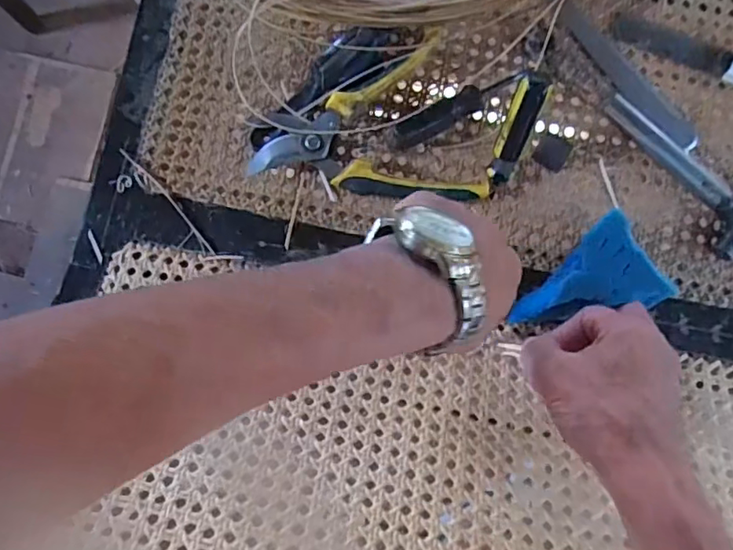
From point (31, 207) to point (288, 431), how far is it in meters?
1.178

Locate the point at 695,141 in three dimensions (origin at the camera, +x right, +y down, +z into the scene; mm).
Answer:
(264, -107, 450)

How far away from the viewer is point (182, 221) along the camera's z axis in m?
0.453

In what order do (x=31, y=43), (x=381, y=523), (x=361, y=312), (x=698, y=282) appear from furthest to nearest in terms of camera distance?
1. (x=31, y=43)
2. (x=698, y=282)
3. (x=381, y=523)
4. (x=361, y=312)

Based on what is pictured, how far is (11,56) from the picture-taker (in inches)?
51.90

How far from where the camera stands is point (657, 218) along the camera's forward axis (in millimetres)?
446

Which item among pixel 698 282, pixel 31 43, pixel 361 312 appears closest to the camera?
pixel 361 312

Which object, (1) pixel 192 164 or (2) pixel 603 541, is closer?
(2) pixel 603 541

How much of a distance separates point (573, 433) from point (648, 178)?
24.3cm

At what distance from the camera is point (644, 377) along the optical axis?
308mm

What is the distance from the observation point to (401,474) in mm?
370

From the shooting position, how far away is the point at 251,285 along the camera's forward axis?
0.731 feet

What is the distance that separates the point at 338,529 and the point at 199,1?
0.424m

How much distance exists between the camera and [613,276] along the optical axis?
0.391m

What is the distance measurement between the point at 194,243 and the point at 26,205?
1.053 metres

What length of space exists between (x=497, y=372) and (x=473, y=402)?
0.103 feet

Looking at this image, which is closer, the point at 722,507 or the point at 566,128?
the point at 722,507

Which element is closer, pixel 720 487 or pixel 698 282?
pixel 720 487

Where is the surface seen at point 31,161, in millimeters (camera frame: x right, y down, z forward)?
(-763, -259, 1281)

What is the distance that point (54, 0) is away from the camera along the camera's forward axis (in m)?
1.318

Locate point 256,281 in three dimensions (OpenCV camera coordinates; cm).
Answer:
(-4.4, 0.3, 22.5)

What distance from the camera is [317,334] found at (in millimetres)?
229

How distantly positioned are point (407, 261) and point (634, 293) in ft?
0.690
